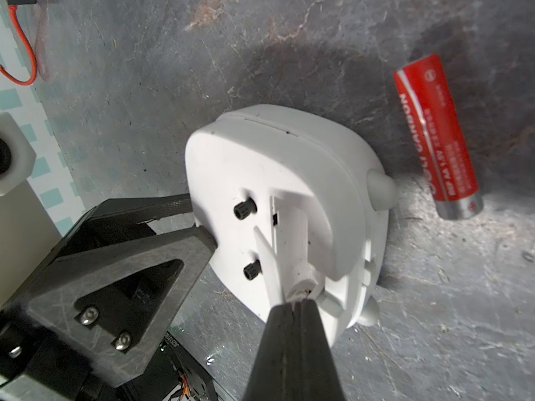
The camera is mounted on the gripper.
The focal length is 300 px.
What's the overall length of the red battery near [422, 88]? Best guess, 4.7 centimetres.
